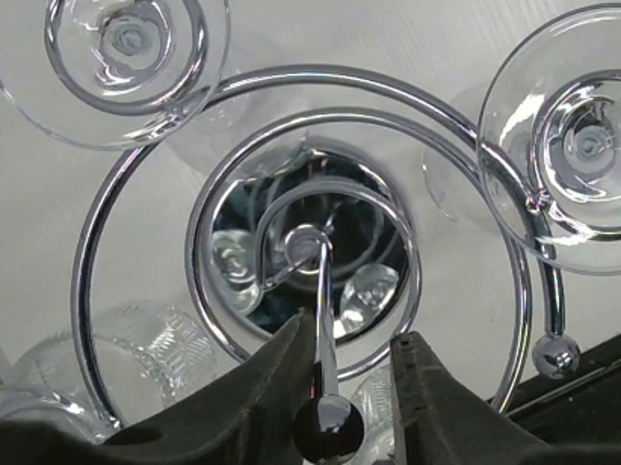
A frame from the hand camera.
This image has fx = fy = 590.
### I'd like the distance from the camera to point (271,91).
40.9 centimeters

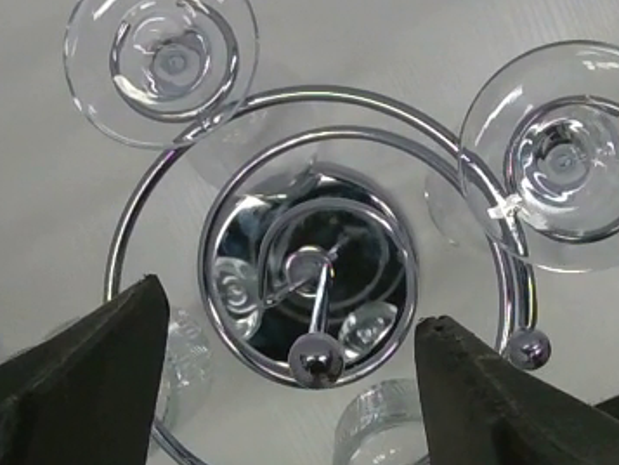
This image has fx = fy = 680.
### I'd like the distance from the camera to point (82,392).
10.4 centimeters

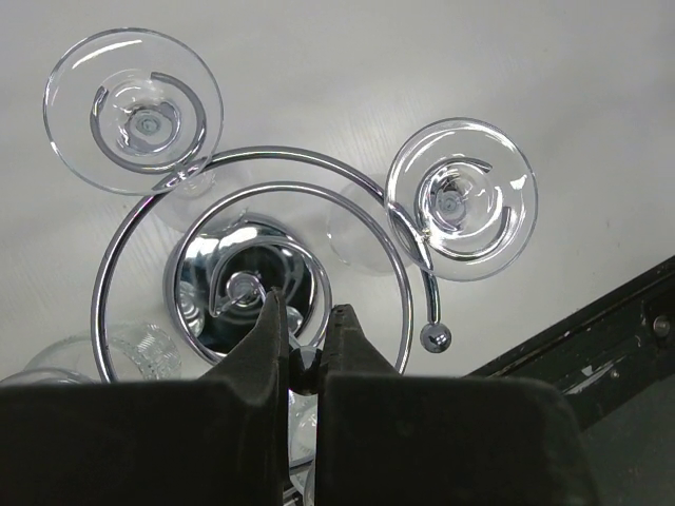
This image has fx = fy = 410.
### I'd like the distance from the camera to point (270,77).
41.0 centimeters

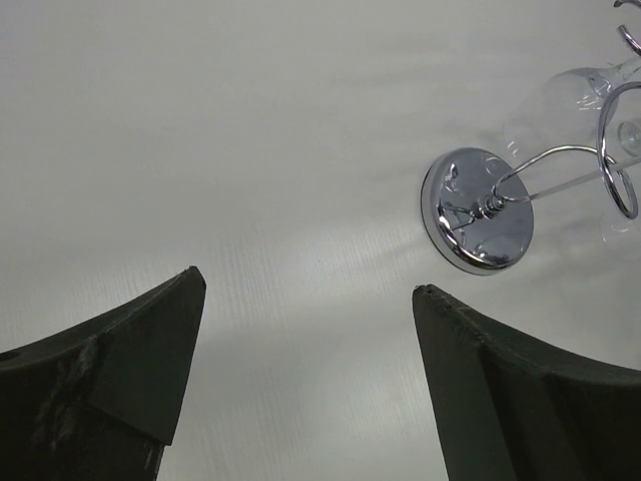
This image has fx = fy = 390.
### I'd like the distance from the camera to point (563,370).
6.6 centimeters

